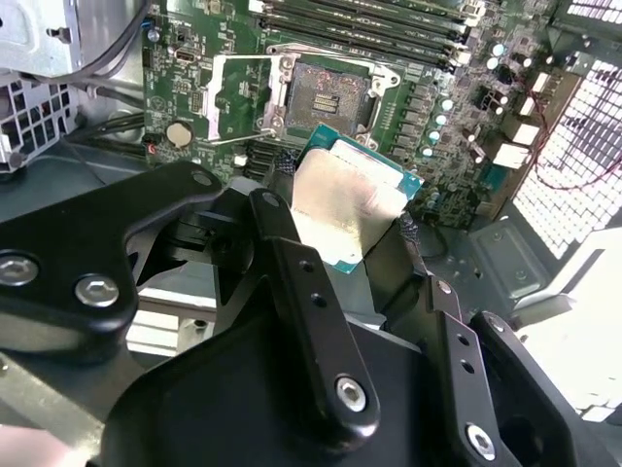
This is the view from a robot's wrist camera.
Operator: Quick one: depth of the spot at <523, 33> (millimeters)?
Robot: Maybe 273 millimeters.
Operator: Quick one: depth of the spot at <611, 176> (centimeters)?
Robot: Approximately 22.0 centimeters.
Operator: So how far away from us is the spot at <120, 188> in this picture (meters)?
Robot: The depth is 0.085 meters.
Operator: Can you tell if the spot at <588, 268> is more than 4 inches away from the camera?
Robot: yes
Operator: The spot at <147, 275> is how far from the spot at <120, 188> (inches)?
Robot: It's about 0.9 inches.
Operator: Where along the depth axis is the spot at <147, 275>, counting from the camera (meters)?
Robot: It's about 0.094 meters away.
